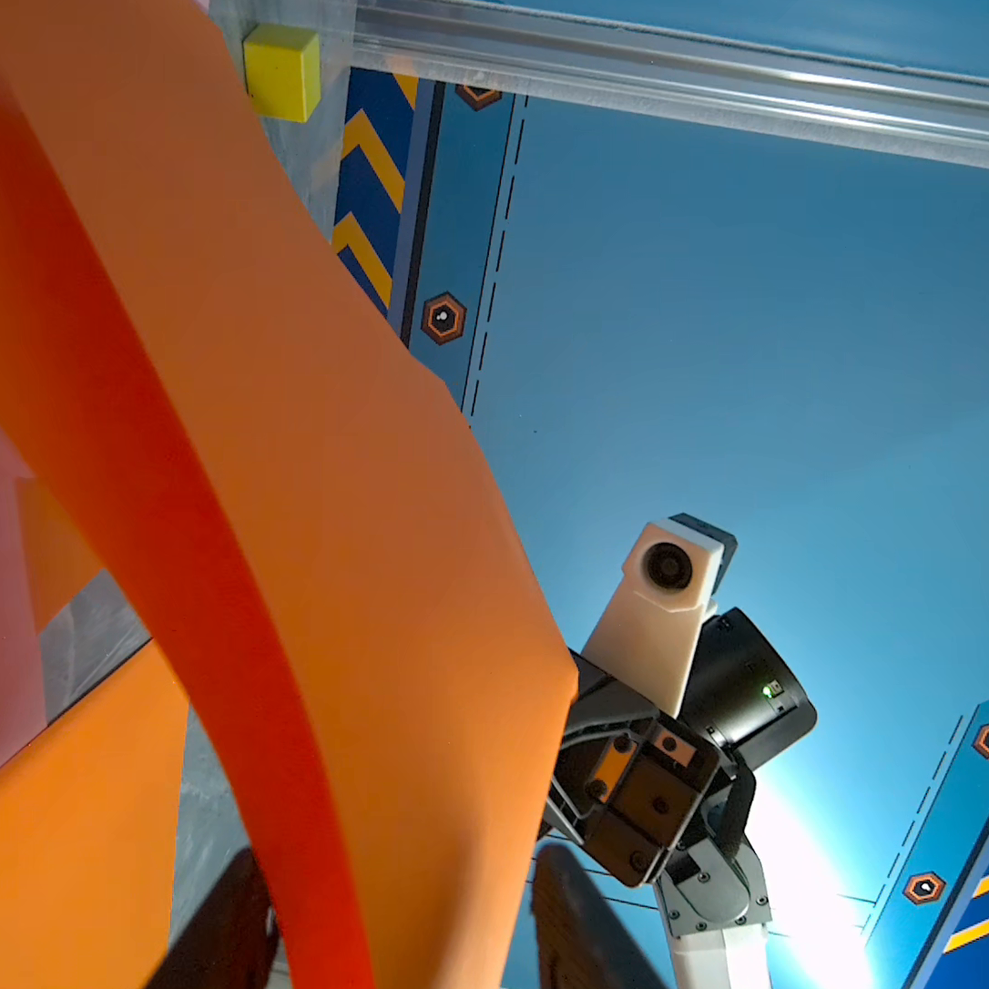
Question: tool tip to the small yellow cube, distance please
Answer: approx. 33.5 cm

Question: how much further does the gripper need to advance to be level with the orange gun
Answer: I can't spot any orange gun.

